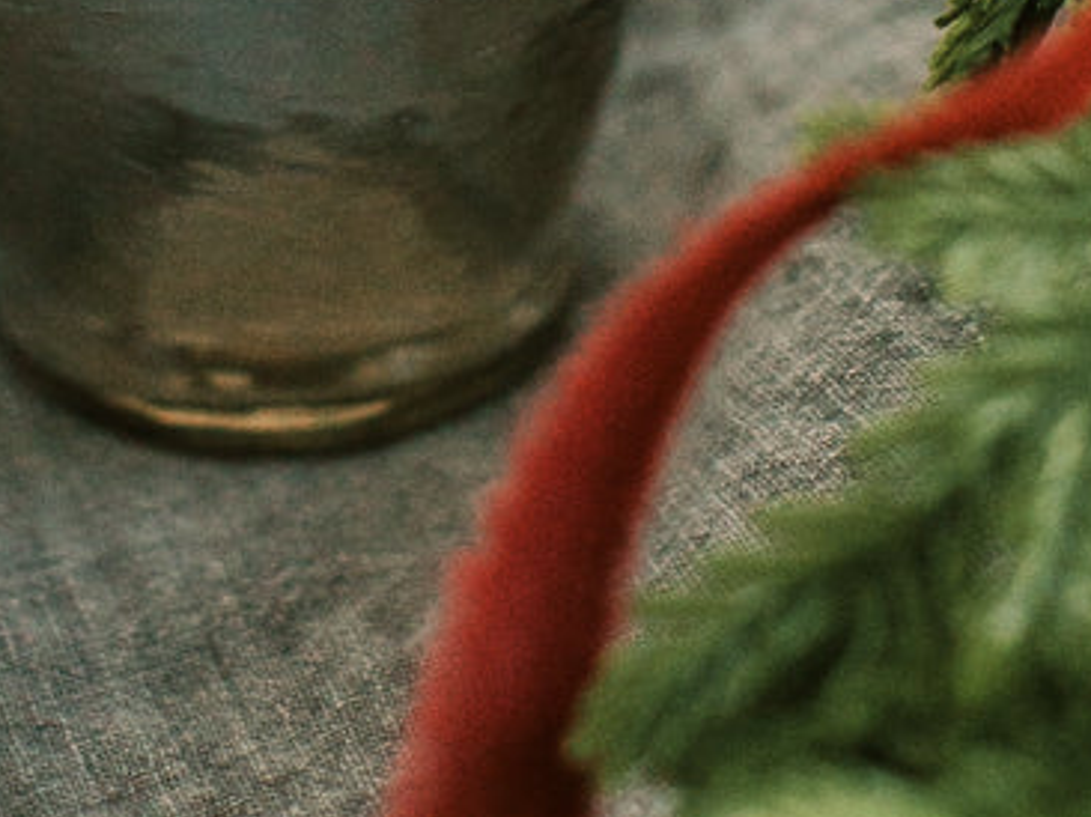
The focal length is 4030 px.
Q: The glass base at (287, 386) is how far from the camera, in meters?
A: 0.302 meters or so.
